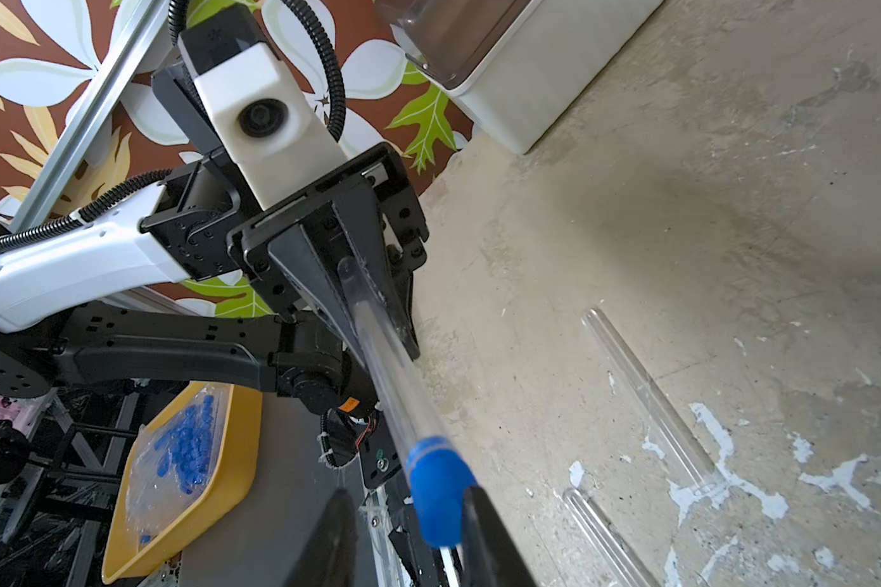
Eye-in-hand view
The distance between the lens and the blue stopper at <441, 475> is 96 millimetres.
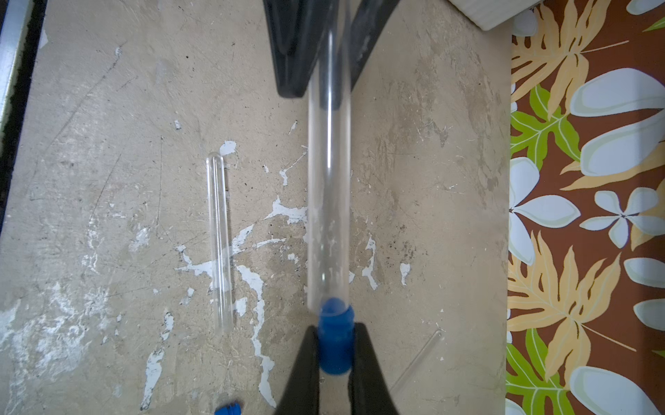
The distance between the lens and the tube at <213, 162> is 213 millimetres.
